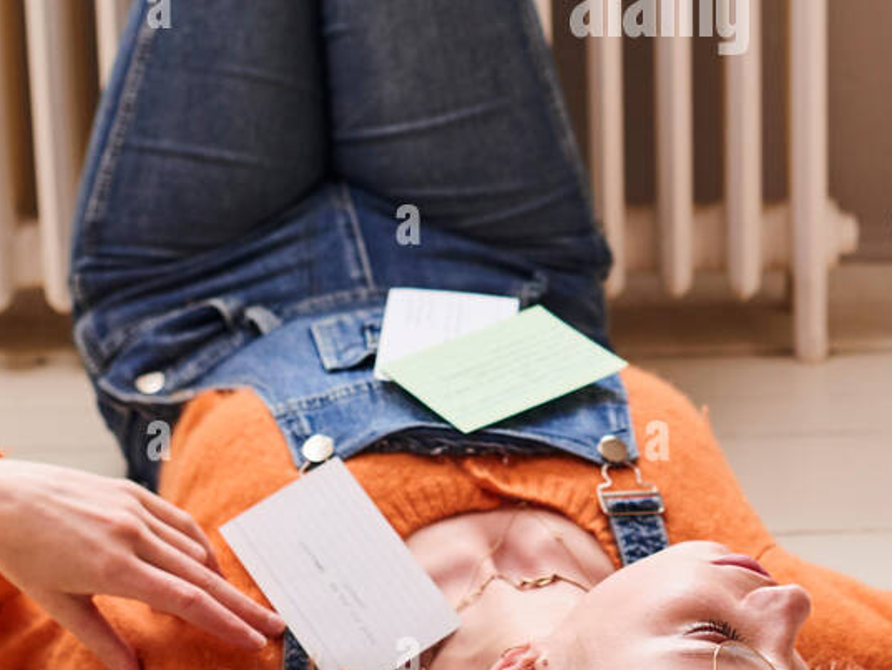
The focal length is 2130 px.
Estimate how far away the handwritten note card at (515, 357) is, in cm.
126.2
